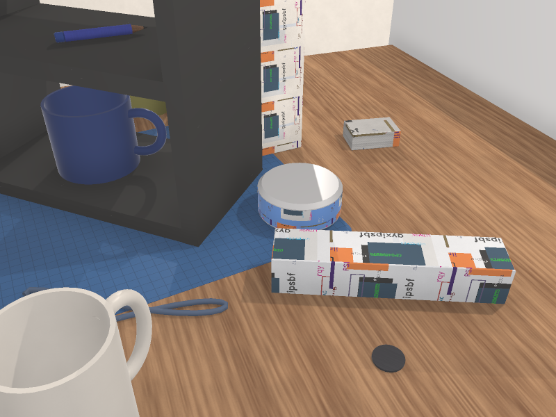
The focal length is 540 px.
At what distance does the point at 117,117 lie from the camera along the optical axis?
541 mm

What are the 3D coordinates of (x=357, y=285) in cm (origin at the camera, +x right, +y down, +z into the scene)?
(6.6, 6.3, 44.3)

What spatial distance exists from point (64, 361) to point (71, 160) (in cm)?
26.9

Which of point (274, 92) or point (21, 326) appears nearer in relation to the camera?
point (21, 326)

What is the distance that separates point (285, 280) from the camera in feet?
1.462

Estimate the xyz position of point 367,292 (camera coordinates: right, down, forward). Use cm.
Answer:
(7.4, 7.0, 44.7)

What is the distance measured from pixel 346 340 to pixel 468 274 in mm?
112

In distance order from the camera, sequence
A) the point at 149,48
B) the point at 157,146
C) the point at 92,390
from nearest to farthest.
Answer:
the point at 92,390, the point at 149,48, the point at 157,146

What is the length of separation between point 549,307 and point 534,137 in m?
0.320

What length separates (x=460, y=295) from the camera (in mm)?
442

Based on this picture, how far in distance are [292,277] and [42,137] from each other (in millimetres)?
389

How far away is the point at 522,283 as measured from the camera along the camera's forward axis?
0.466m

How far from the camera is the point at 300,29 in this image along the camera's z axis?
581 mm

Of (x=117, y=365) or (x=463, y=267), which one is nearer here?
(x=117, y=365)

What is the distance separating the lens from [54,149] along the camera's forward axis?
55.6 centimetres

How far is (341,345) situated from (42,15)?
0.460 m

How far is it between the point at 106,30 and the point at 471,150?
440 millimetres

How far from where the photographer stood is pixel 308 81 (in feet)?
2.771

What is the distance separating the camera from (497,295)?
0.439 metres

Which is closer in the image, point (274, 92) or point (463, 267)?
point (463, 267)

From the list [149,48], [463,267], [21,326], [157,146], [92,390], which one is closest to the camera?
[92,390]

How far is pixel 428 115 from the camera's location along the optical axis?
0.745 meters

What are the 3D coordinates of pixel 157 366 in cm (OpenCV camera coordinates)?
(-8.8, 11.5, 39.2)
